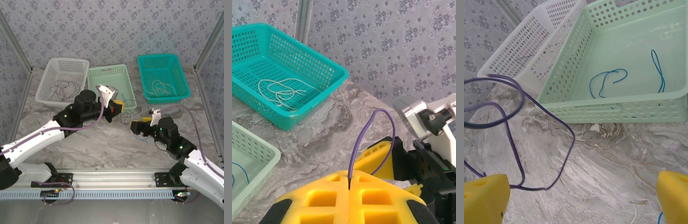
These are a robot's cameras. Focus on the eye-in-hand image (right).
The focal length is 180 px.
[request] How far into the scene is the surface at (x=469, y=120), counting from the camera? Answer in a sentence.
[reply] The picture puts the surface at (x=469, y=120) at a depth of 71.8 centimeters.
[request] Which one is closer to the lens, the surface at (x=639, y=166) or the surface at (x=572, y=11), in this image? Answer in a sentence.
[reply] Between the surface at (x=639, y=166) and the surface at (x=572, y=11), the one more in the foreground is the surface at (x=639, y=166).
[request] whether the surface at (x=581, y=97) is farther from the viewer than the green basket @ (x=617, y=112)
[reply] yes
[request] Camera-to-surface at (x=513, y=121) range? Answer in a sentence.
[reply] The surface at (x=513, y=121) is at a depth of 50.4 centimeters.
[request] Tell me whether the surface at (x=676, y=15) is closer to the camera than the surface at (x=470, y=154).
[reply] yes
